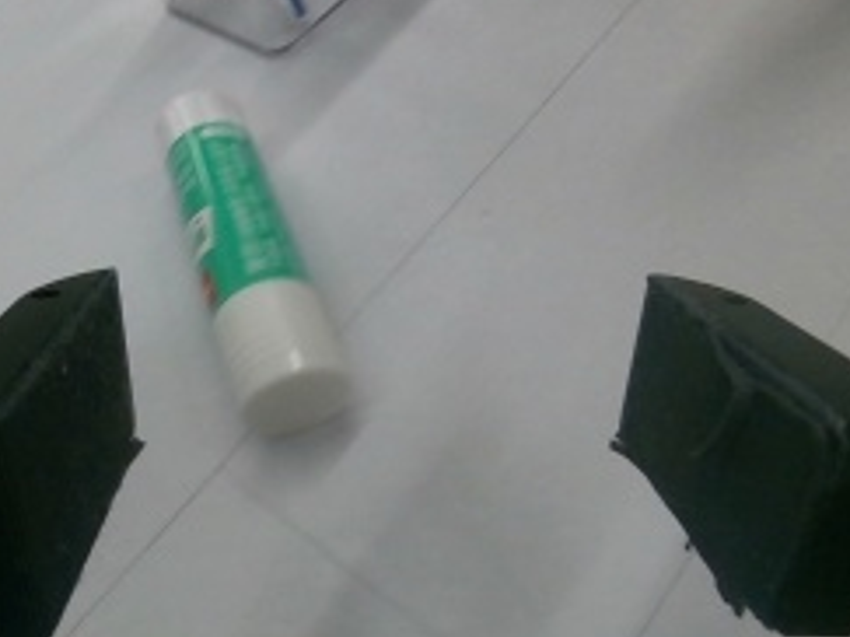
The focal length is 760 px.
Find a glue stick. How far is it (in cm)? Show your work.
Pixel: (274, 334)
Edges: (201, 279), (292, 242)
Apparent size = sqrt((292 - 201)^2 + (279 - 242)^2) = 98 px
Actual size ≈ 2.3 cm
Depth = focal length * actual size / apparent size = 760 * 2.3 / 98 = 17.8 cm
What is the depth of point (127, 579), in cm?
16.8
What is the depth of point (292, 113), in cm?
22.8
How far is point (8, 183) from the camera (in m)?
0.235
